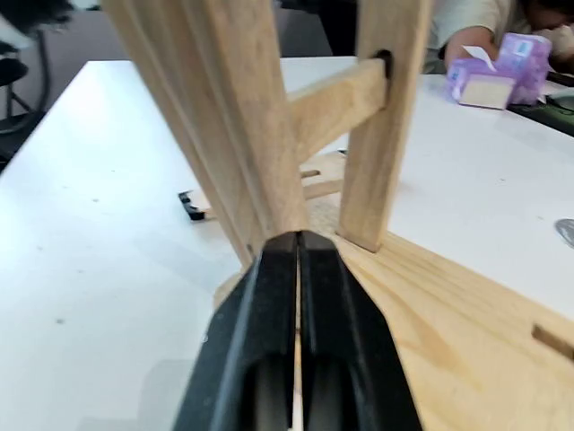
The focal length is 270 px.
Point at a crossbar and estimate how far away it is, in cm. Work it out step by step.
Position in the image: (337, 94)
Opposite edges: (326, 78), (349, 130)
Apparent size = √((349 - 326)² + (130 - 78)²) = 57 px
Real size ≈ 2.7 cm
Depth = focal length × real size / apparent size = 270 × 2.7 / 57 = 12.8 cm
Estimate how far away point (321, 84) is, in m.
0.120
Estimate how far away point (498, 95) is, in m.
0.529
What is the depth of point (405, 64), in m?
0.144
